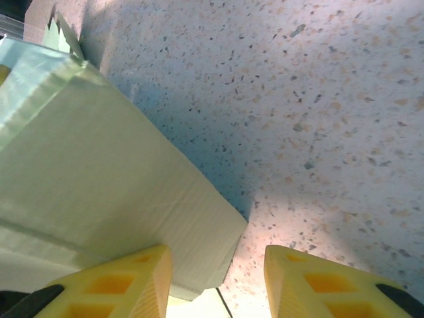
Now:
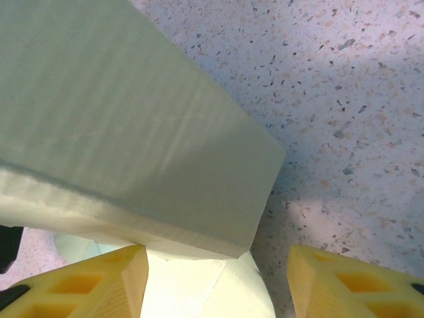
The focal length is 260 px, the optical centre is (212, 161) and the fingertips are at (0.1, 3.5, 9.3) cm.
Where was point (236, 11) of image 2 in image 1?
[195, 8]
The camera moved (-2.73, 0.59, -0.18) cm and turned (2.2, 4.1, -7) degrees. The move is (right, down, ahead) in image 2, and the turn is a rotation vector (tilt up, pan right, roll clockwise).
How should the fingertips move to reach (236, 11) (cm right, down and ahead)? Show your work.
Match in image 1: (195, 8)
Lens distortion: small
Without the rotation = (195, 8) rotated by (-2.2, -4.1, 7) degrees = (195, 18)
Disparity in x = 195 - 236 = -41 px
Pixels from centre = 195 - 212 = -17 px
Depth = (focal length * move right - pixels from centre * move ahead) / disparity = (260 * (-2.73) - (-17) * (-0.18)) / (-41) = (-709.8 - 3.06) / (-41) = -712.86 / (-41) = 17.4 cm
Right of the camera = (x - centre x) * depth / focal length = (236 - 212) * 17.4 / 260 = 1.6 cm
Down from the camera = (y - centre y) * depth / focal length = (11 - 161) * 17.4 / 260 = -10.0 cm
From the fingertips = (right, down, depth) - fingertips = (1.6, -10.0, 17.4) - (0.1, 3.5, 9.3) = (1.5, -13.5, 8.1) cm
If I closed now, would that point be between the fingertips? no
